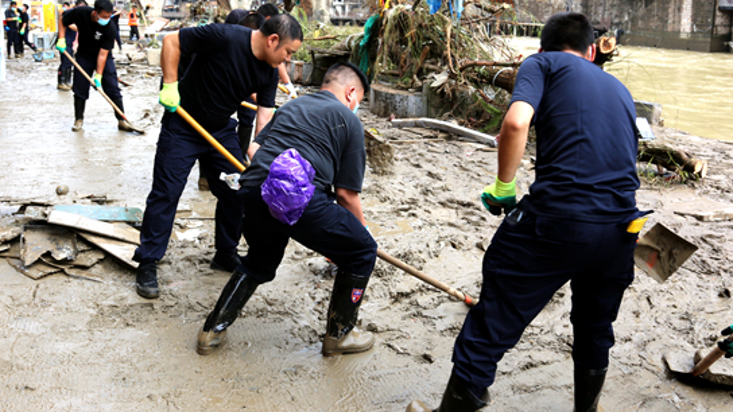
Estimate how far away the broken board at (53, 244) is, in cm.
413.3
